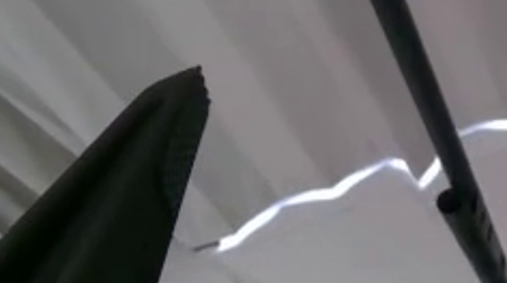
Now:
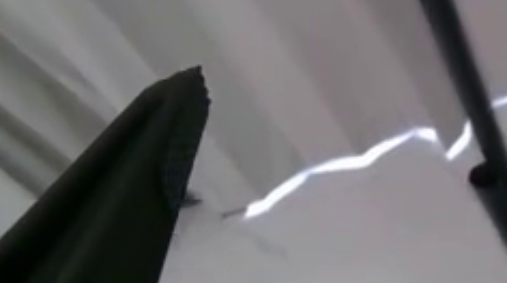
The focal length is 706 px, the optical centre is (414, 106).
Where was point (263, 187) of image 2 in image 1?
[236, 221]
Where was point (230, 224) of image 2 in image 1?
[203, 257]
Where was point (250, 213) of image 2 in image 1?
[222, 247]
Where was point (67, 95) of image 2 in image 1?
[37, 131]
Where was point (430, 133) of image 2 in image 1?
[401, 164]
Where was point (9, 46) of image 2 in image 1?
out of view
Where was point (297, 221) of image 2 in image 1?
[269, 254]
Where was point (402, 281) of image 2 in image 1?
out of view
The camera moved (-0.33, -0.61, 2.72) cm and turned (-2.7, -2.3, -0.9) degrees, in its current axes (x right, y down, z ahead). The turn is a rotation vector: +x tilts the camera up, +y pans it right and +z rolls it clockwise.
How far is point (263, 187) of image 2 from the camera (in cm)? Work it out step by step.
In image 1: (236, 221)
Lens distortion: small
Without the rotation = (236, 221) rotated by (2.7, 2.3, 0.9) degrees = (265, 184)
Shift in y = 184 - 187 = -3 px, too small to triangulate
Depth ≈ 160.3 cm
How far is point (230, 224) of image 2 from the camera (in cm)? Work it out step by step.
In image 1: (203, 257)
Lens distortion: small
Without the rotation = (203, 257) rotated by (2.7, 2.3, 0.9) degrees = (233, 218)
Shift in y = 218 - 224 = -6 px, too small to triangulate
Depth ≈ 160.8 cm
